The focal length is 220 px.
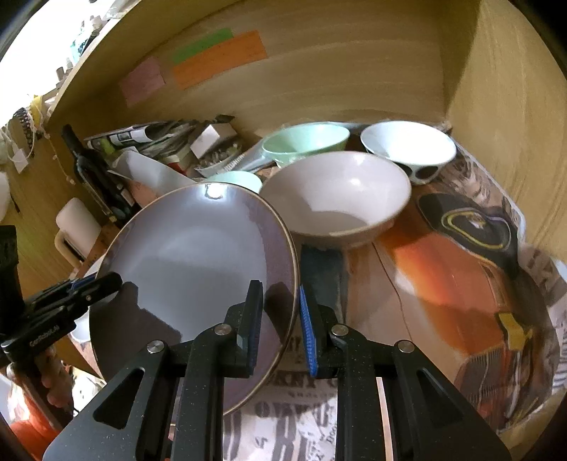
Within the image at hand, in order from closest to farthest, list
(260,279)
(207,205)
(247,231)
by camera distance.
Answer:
(260,279) < (247,231) < (207,205)

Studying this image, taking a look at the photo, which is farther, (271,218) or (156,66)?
(156,66)

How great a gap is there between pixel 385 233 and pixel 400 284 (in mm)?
67

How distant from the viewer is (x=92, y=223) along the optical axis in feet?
1.16

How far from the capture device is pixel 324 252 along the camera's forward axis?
0.22 meters

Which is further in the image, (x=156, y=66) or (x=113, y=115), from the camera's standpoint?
(x=113, y=115)

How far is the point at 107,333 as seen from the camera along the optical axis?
13.4 centimetres

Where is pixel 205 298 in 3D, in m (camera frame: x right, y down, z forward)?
(-0.055, 0.048, 0.153)

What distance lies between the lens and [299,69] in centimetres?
30.7

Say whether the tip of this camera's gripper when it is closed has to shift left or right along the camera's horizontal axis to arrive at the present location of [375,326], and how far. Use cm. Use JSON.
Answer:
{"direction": "right", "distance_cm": 7.4}

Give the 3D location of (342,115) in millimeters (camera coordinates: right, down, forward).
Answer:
(121, -224, 356)

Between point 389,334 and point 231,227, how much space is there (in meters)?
0.15

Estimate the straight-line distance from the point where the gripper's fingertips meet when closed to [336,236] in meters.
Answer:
0.06

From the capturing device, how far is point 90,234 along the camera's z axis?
0.35 m

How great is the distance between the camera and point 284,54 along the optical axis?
28.9 cm

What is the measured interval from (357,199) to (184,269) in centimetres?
20.6

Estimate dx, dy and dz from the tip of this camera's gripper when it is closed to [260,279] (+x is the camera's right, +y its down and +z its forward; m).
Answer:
(-0.012, -0.008, 0.007)

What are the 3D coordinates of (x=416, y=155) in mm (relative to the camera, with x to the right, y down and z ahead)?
(223, -126, 283)

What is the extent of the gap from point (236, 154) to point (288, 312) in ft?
1.18

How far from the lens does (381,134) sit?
29.9cm

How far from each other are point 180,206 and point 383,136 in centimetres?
31.5

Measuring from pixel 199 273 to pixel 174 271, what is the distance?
2.8 centimetres

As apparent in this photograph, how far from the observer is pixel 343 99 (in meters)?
0.33

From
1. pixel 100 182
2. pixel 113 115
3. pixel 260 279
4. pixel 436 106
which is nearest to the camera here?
pixel 260 279

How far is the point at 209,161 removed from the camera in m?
0.39

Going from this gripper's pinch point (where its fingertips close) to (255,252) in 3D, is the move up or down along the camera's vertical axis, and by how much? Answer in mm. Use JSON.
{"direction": "up", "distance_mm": 24}

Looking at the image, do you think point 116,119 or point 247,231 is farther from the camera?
point 116,119
